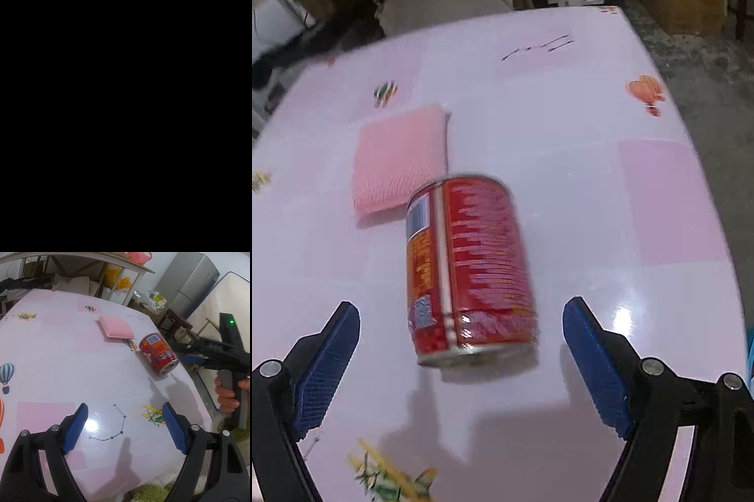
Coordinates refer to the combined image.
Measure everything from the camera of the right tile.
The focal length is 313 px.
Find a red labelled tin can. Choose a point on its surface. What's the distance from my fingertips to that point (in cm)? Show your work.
Where the fingertips would meet: at (461, 311), depth ≈ 12.9 cm
Red labelled tin can: at (470, 268), depth ≈ 13.9 cm
Forward = object depth − fingertip depth = 13.9 − 12.9 = 1.0 cm
Right of the fingertips ≈ 0.4 cm
Down from the fingertips ≈ -1.7 cm
Straight-line distance = √(forward² + right² + down²) = √(1.0² + 0.4² + (-1.7)²) = 2.0 cm
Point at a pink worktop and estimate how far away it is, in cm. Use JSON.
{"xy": [640, 205], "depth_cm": 18.3}
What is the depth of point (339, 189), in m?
0.30
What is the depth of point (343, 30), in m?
0.84
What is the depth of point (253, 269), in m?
0.30
